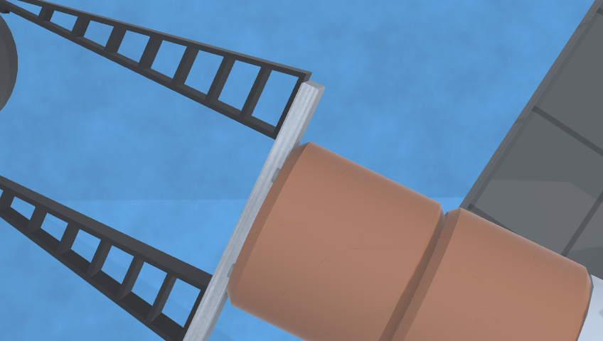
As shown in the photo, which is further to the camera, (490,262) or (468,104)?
(468,104)

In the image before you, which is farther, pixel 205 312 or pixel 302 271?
pixel 205 312

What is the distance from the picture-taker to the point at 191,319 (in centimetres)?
40.2

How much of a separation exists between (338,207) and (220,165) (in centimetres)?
114.6

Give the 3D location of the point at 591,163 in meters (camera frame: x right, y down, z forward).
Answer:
(0.134, -0.003, 0.571)

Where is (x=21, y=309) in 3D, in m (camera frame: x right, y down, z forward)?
(-0.345, 0.171, 1.521)

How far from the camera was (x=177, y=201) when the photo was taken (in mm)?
1519

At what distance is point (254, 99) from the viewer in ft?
1.30

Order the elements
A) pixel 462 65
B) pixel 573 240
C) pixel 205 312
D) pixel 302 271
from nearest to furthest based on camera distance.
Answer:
pixel 302 271 → pixel 205 312 → pixel 573 240 → pixel 462 65

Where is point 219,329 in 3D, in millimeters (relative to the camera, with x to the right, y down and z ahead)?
(-101, 196, 1521)

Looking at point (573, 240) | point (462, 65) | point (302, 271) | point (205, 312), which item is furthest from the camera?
point (462, 65)

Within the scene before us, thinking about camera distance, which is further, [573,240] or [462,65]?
[462,65]

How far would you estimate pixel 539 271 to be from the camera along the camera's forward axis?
37.9cm

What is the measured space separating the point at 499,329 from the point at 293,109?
0.09 m

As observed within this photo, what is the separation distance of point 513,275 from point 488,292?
1.0 cm

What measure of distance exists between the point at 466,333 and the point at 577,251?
0.713 ft

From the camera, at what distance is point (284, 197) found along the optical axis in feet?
1.24

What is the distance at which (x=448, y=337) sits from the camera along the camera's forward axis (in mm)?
370

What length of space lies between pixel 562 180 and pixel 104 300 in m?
1.03

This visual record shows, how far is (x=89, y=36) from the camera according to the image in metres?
1.52

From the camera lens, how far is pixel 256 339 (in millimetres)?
1521

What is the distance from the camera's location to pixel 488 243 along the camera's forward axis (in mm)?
381

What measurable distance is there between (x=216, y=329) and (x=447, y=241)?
1.17 meters
